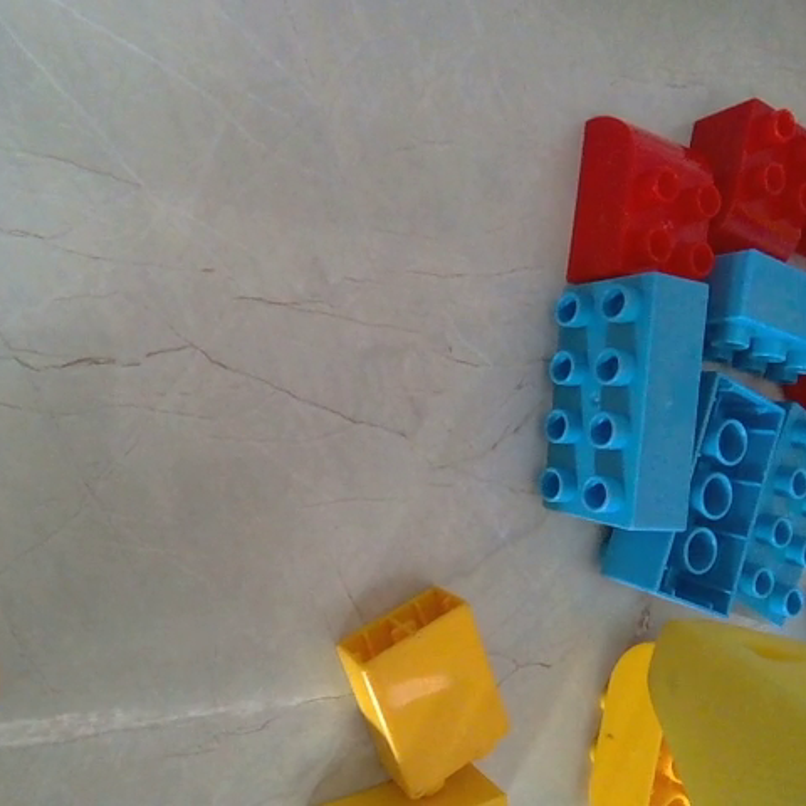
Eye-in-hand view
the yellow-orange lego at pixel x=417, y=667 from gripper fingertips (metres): 0.072
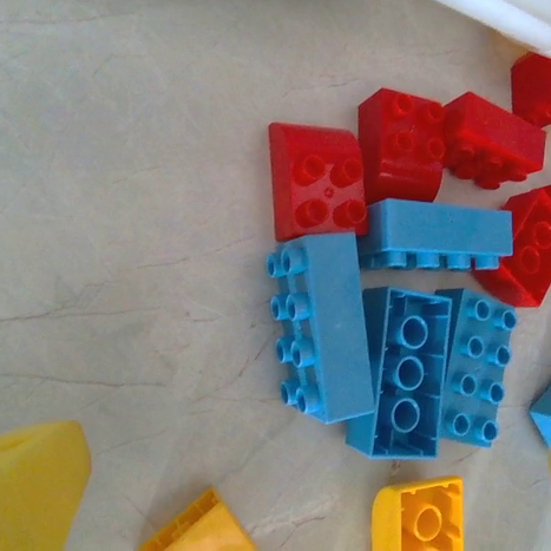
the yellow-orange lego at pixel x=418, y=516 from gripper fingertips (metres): 0.110
